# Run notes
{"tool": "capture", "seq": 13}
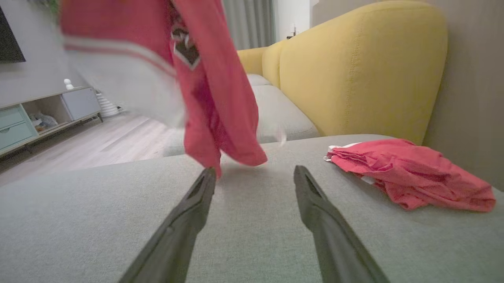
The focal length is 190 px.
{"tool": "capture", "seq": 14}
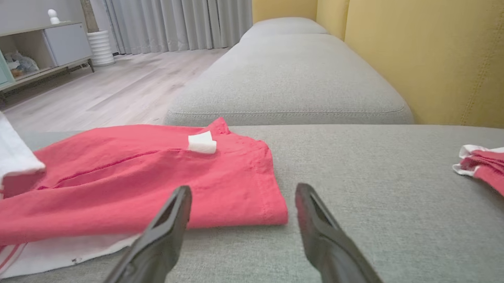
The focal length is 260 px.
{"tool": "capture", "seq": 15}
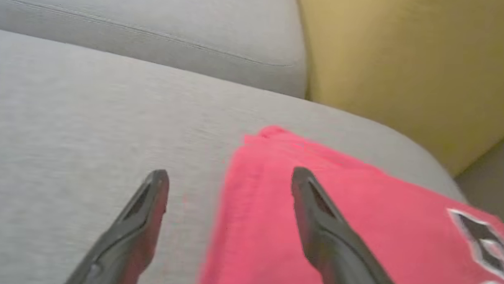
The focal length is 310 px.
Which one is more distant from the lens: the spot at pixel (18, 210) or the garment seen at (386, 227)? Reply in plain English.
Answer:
My answer is the garment seen at (386, 227).
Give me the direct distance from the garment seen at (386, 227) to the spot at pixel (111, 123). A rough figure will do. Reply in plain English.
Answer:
Best guess: 22 centimeters.
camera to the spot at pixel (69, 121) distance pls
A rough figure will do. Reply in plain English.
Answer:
Approximately 23 centimeters.
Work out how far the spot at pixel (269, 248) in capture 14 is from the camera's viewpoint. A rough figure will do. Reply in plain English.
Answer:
I'd estimate 17 centimeters.
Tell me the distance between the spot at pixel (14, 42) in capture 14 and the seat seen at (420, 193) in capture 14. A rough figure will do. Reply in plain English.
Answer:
My estimate is 313 centimeters.
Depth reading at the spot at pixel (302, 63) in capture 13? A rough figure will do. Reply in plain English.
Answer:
I'd estimate 90 centimeters.
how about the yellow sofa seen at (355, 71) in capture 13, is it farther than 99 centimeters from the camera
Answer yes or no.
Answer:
no
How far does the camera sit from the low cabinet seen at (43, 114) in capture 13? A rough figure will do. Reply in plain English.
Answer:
The low cabinet seen at (43, 114) in capture 13 sits about 213 centimeters away.
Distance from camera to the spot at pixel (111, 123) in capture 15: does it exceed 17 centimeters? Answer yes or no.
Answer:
yes
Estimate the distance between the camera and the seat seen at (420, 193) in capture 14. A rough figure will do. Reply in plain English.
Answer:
Estimated at 22 centimeters.
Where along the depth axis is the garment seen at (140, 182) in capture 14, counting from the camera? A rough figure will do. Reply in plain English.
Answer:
20 centimeters, roughly.
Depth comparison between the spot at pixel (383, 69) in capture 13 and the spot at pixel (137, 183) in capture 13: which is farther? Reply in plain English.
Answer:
The spot at pixel (383, 69) in capture 13 sits farther back.
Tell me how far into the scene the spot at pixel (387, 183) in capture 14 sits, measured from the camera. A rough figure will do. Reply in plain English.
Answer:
It's roughly 24 centimeters from the lens.
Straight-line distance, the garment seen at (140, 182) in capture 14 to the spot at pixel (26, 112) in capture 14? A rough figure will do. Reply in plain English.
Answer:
roughly 214 centimeters
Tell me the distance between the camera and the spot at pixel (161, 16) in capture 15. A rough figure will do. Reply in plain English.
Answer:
45 centimeters or so.
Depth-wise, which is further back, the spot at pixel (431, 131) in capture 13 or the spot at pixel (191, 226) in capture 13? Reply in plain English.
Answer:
I think the spot at pixel (431, 131) in capture 13.
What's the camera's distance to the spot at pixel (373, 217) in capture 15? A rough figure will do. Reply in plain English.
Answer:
That's 22 centimeters.
